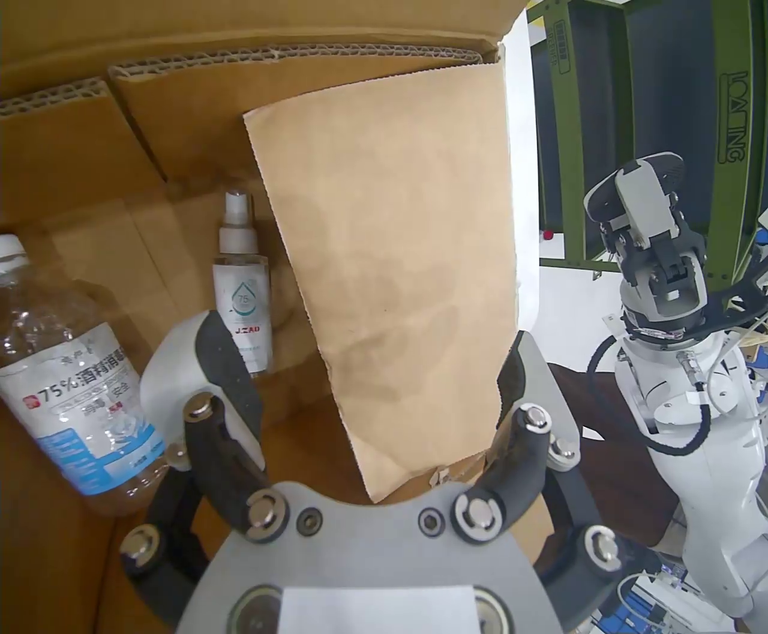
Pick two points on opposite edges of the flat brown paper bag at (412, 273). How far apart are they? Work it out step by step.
Physical span: about 12.3 cm
Edges: (306, 308), (513, 241)
Span in the image = sqrt((513 - 306)^2 + (308 - 241)^2) = 218 px
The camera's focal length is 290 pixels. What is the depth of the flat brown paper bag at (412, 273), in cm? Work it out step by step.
Distance from the camera = focal length * physical span / span in the image = 290 * 12.3 / 218 = 16.4 cm
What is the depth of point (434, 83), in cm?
12.5
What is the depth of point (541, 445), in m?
0.076
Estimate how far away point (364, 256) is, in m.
0.144
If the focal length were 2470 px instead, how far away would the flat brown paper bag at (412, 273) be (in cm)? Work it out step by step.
Distance from the camera = focal length * physical span / span in the image = 2470 * 12.3 / 218 = 139.4 cm
